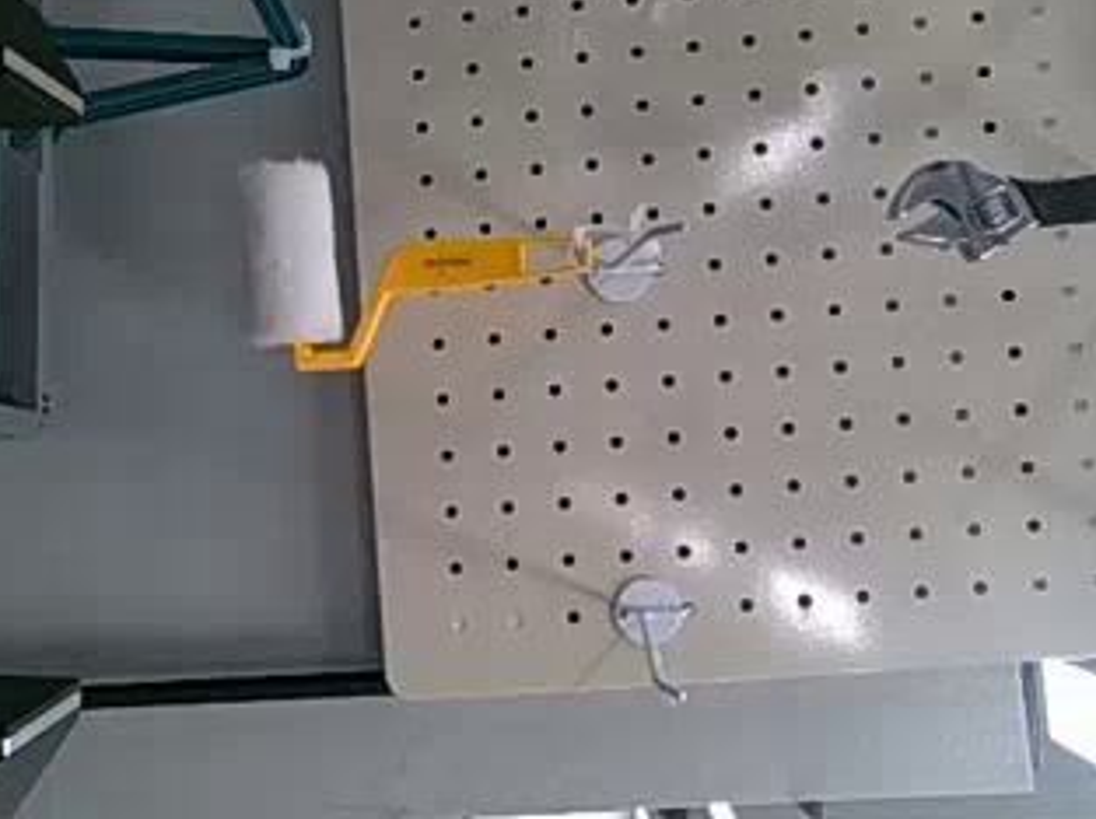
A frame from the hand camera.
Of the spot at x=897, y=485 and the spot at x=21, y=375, the spot at x=897, y=485 is lower.
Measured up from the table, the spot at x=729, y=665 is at 2.2 cm.
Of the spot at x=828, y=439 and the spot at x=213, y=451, the spot at x=828, y=439 is higher.
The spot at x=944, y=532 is 2.0 cm above the table.
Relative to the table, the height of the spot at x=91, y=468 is 0.0 cm.
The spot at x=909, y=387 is 2.2 cm above the table.
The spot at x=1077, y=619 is 1.8 cm above the table.
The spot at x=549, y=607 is 2.4 cm above the table.
